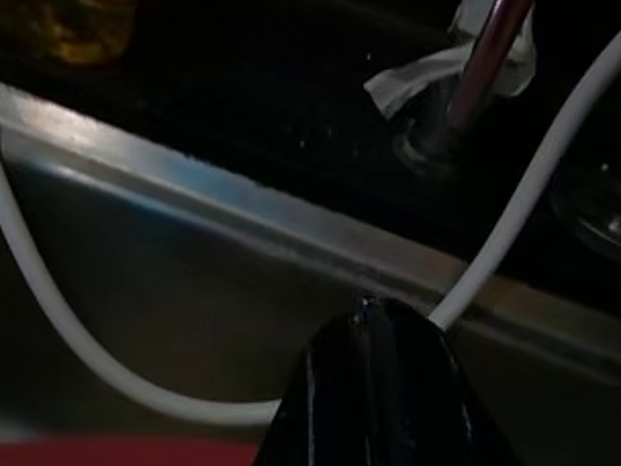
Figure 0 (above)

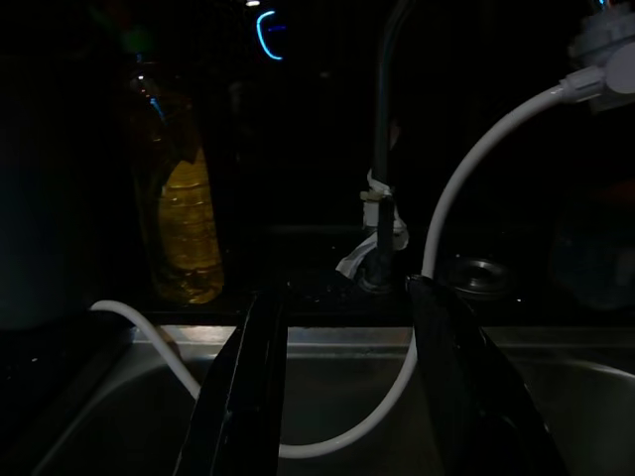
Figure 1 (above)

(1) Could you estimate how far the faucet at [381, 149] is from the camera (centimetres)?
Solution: 37.5
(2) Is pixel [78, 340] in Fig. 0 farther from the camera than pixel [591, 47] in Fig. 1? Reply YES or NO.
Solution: YES.
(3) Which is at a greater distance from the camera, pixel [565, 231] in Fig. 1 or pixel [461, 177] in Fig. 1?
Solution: pixel [565, 231] in Fig. 1
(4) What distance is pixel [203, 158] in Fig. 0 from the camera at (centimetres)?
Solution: 40.1
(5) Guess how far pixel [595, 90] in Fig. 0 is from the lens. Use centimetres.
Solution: 33.3
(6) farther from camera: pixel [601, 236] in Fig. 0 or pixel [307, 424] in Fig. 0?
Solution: pixel [601, 236] in Fig. 0
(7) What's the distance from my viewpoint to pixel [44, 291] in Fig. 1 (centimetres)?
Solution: 38.4
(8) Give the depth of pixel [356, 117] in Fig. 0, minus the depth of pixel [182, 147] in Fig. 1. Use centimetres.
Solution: 6.7
